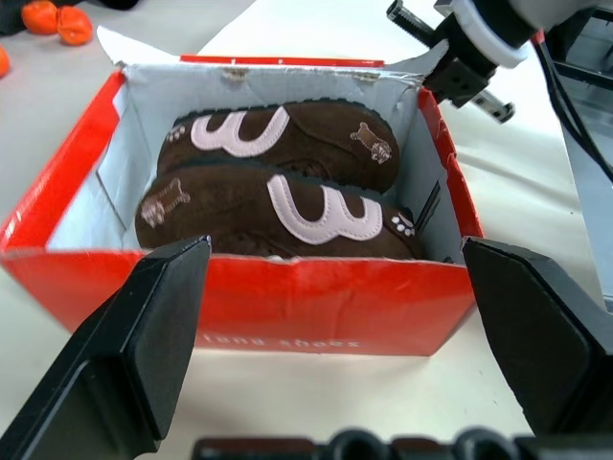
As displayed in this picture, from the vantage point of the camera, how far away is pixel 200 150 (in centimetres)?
22.0

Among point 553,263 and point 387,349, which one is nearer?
point 553,263

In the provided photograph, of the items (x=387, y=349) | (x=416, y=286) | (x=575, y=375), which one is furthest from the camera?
(x=387, y=349)

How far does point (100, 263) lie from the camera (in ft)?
0.426

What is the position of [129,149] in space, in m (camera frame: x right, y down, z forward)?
(-0.113, -0.052, 0.239)

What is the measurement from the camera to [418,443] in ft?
0.180

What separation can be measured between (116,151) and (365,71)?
161 millimetres

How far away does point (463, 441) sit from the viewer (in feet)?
0.174

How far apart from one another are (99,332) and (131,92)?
0.223 meters

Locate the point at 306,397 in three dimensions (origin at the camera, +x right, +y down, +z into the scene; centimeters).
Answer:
(0.0, 8.4, 18.8)

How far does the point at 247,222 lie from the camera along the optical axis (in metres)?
0.193

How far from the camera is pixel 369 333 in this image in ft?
0.602

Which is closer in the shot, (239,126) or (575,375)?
(575,375)

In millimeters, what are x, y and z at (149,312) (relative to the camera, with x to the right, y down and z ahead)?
(-27, 14, 66)

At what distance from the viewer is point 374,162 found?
9.14 inches

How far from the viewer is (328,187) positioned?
8.04 inches

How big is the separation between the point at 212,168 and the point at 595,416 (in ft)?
0.598

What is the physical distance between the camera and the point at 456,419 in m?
0.185

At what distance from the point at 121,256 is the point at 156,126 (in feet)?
0.518

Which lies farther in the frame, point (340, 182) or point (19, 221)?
point (340, 182)

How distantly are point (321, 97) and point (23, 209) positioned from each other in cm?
17.5

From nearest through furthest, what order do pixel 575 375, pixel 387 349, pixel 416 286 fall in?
pixel 575 375, pixel 416 286, pixel 387 349
